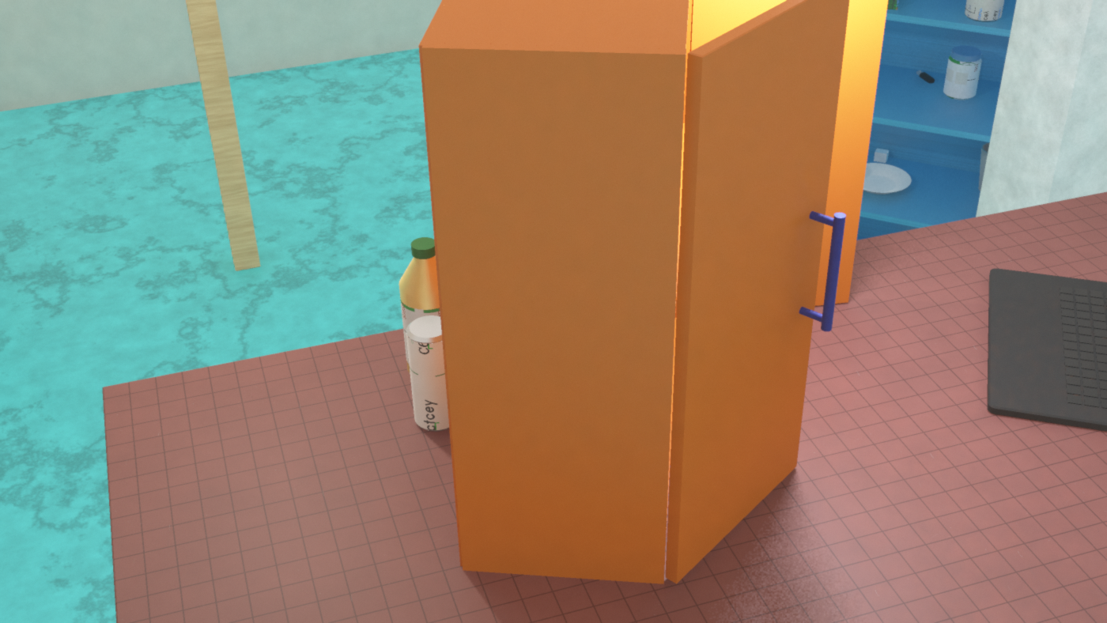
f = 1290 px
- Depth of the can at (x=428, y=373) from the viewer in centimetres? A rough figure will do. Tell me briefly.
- Depth: 146 cm.
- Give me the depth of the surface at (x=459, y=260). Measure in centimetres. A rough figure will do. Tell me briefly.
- 111 cm from the camera.
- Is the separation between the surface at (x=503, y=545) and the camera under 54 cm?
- no
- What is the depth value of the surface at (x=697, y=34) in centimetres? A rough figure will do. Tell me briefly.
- It's roughly 147 cm from the lens.
